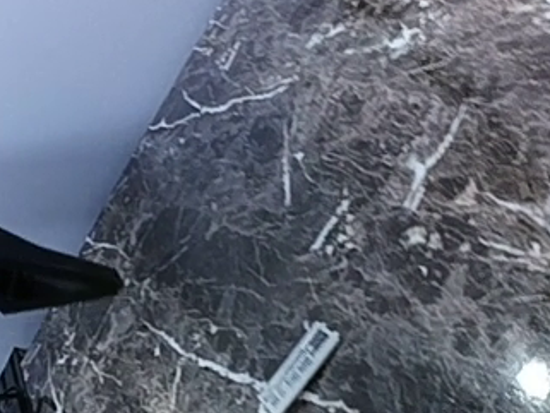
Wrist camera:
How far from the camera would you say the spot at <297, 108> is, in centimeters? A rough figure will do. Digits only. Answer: 46
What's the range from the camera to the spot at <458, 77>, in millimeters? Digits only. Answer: 340
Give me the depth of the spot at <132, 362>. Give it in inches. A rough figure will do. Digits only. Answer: 19
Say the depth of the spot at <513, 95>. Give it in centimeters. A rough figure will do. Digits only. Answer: 30
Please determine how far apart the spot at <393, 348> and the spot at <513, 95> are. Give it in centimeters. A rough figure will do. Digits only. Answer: 15
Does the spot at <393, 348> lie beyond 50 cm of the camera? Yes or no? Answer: No
